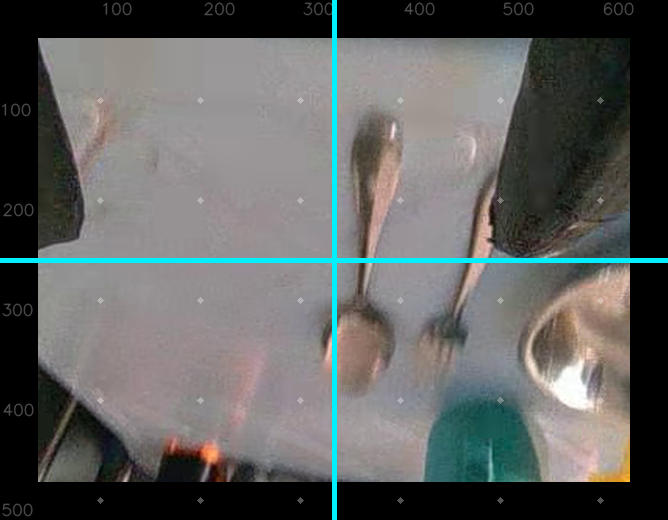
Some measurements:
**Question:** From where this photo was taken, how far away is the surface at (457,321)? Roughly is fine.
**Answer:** 32 cm

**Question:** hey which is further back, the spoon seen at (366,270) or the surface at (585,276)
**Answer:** the spoon seen at (366,270)

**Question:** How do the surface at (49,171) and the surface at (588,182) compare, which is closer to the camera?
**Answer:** the surface at (588,182)

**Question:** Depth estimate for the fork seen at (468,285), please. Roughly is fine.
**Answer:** 29 cm

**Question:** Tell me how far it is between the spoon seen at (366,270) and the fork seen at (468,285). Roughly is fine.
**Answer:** 5 cm

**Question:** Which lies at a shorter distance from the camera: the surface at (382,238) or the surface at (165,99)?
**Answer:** the surface at (165,99)

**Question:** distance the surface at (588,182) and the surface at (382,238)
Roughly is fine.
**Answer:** 21 cm

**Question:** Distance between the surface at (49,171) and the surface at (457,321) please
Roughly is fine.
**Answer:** 26 cm

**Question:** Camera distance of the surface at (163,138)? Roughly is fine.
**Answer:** 25 cm

